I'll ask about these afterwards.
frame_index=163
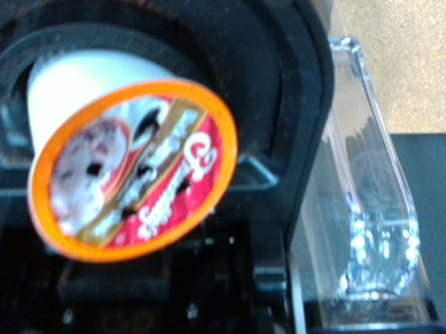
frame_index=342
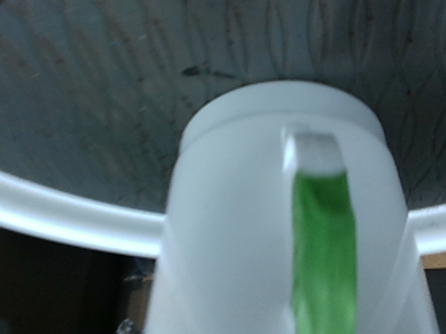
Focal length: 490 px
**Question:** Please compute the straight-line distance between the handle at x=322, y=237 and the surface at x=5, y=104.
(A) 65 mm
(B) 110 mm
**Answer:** (B)

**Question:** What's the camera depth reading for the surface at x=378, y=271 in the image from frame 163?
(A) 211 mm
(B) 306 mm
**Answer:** (A)

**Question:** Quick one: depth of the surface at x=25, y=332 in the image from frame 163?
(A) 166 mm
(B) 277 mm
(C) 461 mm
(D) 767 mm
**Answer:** (A)

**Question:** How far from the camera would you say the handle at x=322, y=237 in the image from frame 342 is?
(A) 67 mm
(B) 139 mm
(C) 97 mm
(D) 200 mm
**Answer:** (A)

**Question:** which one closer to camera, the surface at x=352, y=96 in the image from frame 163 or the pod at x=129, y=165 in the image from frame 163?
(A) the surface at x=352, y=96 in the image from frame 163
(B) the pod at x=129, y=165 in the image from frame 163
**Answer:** (B)

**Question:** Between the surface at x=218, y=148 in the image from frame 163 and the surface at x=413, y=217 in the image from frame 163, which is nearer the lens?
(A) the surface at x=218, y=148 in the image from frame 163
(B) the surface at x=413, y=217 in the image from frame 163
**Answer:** (A)

